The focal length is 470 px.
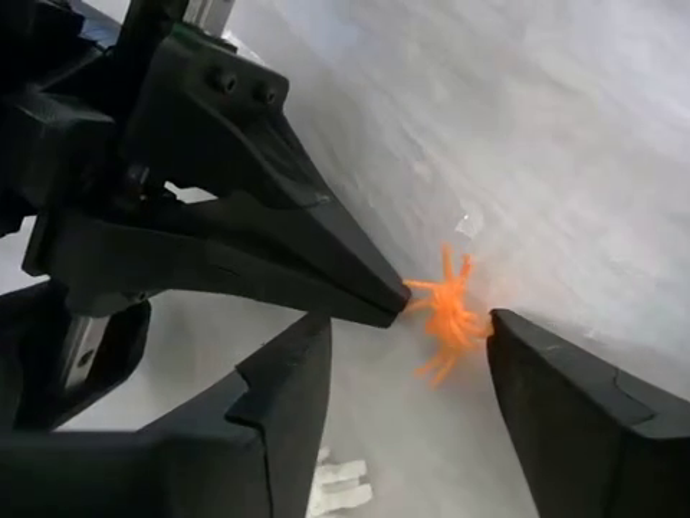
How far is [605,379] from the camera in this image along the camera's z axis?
70 millimetres

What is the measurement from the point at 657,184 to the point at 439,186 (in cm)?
5.5

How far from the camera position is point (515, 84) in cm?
12.4

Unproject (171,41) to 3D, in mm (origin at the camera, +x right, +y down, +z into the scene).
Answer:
(-39, -49, 108)

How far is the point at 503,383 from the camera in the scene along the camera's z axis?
0.316ft

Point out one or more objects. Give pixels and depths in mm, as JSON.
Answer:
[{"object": "orange spider", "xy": [449, 320], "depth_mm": 125}]

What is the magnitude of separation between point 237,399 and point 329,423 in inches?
3.32

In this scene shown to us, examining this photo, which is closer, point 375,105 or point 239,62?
point 239,62

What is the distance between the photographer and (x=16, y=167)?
0.113m

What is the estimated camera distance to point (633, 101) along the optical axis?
4.18 inches

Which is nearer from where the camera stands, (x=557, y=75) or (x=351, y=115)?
(x=557, y=75)

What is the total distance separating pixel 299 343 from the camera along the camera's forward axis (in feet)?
0.283

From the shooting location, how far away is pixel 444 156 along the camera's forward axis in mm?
134

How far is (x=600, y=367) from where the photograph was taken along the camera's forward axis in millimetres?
74

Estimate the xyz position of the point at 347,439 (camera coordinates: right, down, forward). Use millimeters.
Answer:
(1, 54, 140)

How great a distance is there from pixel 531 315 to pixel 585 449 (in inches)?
1.93

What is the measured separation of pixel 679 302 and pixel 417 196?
0.071m

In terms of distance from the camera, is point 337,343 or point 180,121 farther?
point 337,343
